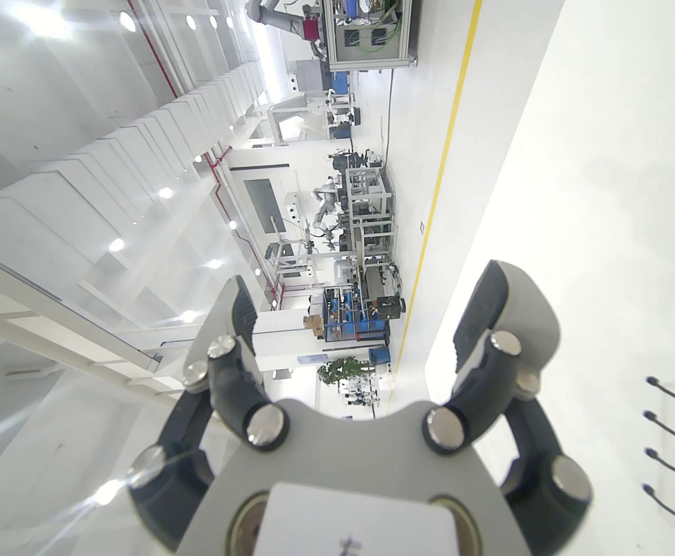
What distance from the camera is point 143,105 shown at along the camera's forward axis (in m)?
4.48

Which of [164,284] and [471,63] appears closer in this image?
[471,63]

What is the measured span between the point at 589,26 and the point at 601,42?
0.077 ft

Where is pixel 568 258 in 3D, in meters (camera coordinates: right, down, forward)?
(0.225, -0.002, 0.251)

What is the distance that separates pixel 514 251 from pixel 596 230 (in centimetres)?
11.5

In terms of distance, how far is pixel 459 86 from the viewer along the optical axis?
5.644 ft

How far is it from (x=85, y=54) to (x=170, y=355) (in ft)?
17.52

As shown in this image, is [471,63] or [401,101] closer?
[471,63]

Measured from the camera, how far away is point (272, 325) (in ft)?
18.38

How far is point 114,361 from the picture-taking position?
4110 millimetres

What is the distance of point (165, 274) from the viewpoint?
5.07 meters

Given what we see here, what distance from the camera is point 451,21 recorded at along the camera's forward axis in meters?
1.71

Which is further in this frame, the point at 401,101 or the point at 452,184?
the point at 401,101

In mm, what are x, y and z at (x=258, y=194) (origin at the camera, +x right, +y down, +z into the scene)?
(-2986, -1998, 7045)

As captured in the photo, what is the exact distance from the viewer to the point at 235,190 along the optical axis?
674.4 cm

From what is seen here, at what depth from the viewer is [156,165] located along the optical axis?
418.2cm

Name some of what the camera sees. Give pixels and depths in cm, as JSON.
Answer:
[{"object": "table", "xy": [579, 210], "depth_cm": 23.5}]

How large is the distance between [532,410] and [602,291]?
0.742 feet
